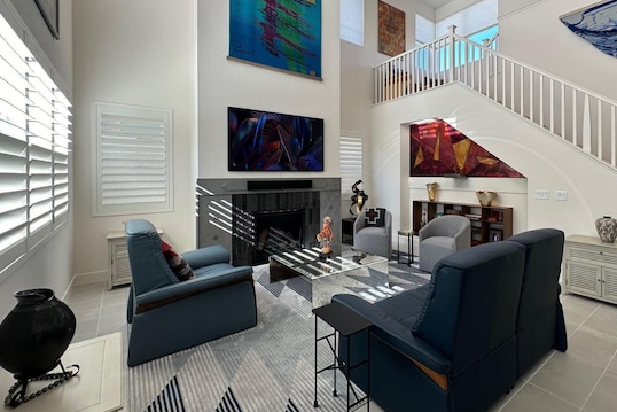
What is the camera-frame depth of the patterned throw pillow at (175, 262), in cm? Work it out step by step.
Edges: (161, 239), (191, 278)
True size parallel to the image plane ≈ 40.9 cm
Size in pixels = √((191 − 161)² + (278 − 239)²) = 49 px
Focal length ≈ 300 px
Depth = focal length × true size / size in pixels = 300 × 40.9 / 49 = 250.4 cm
